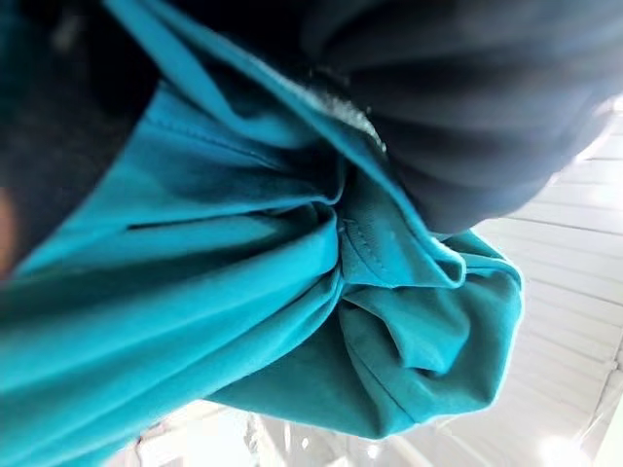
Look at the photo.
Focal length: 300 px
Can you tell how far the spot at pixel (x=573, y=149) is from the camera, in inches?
2.5 in.
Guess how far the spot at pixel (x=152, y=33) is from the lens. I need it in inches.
2.2 in.
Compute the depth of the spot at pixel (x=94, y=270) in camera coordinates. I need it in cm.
6.5 cm.
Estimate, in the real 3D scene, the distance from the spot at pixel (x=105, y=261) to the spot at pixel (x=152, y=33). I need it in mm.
46 mm.
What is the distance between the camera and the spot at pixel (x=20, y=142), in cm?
5.5 cm.
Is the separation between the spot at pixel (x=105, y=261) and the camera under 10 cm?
Yes.
